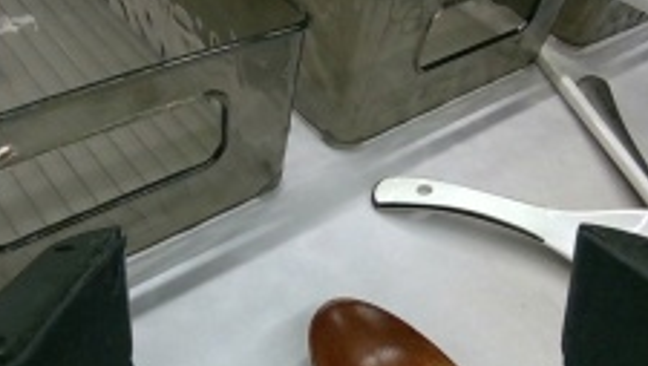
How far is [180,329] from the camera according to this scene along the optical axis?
204 millimetres

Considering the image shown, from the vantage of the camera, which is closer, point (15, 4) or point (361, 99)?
point (361, 99)

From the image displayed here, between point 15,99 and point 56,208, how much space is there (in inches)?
2.77

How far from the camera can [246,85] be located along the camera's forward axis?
20.3 cm

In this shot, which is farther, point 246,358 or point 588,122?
point 588,122

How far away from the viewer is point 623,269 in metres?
0.086

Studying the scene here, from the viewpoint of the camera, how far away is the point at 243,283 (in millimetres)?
221

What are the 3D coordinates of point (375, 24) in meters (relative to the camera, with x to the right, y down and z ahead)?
(0.019, -0.058, 0.237)

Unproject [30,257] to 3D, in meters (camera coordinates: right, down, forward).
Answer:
(-0.089, 0.023, 0.185)

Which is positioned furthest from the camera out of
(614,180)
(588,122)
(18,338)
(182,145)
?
(588,122)

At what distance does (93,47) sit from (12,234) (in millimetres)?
121

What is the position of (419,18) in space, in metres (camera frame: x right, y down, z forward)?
(0.037, -0.064, 0.250)

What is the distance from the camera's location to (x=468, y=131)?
0.305m

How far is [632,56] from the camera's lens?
0.380 meters

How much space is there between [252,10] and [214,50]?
5.1 cm

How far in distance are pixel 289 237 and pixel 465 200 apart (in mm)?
72

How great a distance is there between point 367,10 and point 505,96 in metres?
0.128

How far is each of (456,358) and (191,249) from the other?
0.102m

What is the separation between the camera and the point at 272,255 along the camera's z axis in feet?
0.764

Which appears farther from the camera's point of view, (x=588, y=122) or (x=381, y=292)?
(x=588, y=122)

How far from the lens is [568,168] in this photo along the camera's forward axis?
296mm

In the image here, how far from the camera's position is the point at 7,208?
0.740ft

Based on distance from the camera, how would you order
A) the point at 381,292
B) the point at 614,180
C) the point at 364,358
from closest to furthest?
1. the point at 364,358
2. the point at 381,292
3. the point at 614,180
